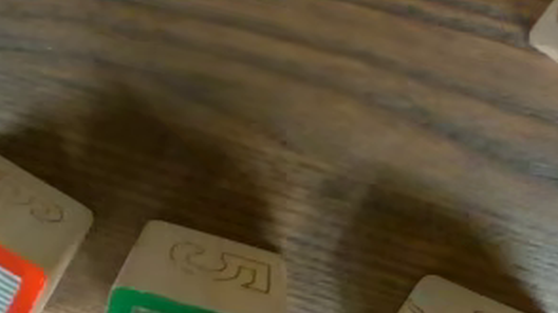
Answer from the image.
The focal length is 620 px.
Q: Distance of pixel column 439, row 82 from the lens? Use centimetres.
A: ~12.0 centimetres
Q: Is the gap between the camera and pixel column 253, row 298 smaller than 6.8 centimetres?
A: no
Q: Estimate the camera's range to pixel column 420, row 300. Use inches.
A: ~4.9 inches
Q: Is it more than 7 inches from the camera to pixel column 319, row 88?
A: no
